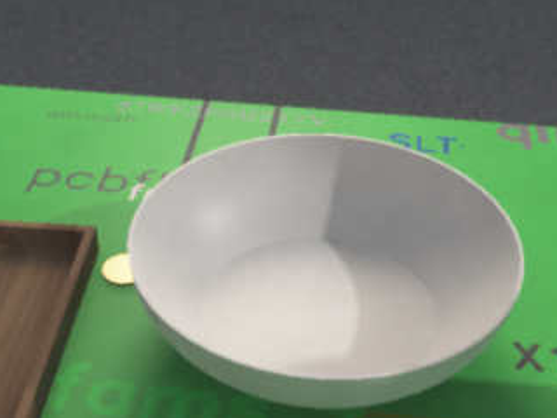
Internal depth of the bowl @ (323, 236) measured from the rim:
3.8 centimetres
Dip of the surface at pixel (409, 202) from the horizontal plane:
55 deg
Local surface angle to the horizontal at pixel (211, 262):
37 deg
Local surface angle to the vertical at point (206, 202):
32 deg
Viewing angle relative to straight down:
54 deg
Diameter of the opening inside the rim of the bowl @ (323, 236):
14.6 centimetres
